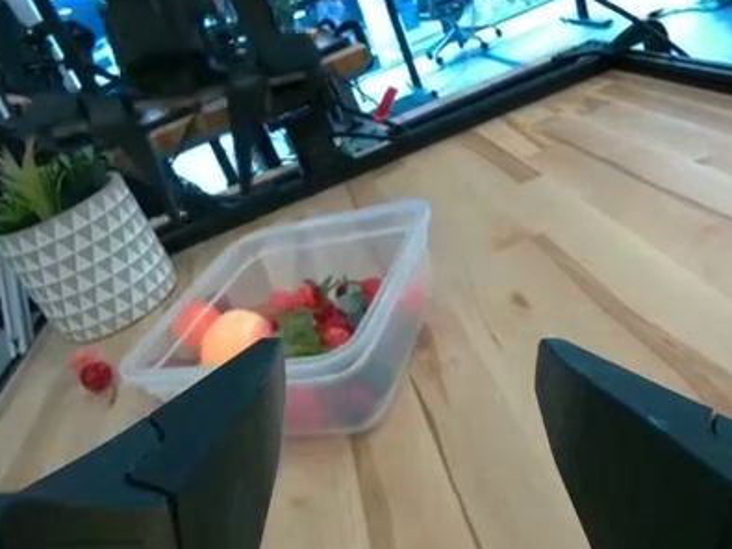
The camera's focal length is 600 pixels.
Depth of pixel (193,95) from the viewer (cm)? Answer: 36.9 centimeters
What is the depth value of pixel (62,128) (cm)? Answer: 36.9 centimeters
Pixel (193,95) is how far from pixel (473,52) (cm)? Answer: 374.2 centimeters
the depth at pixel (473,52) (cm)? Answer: 378.6 centimeters
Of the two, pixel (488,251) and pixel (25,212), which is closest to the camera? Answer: Pixel (488,251)
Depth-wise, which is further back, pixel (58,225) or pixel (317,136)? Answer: Pixel (317,136)
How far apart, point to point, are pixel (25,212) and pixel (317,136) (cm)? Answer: 31.6 centimeters
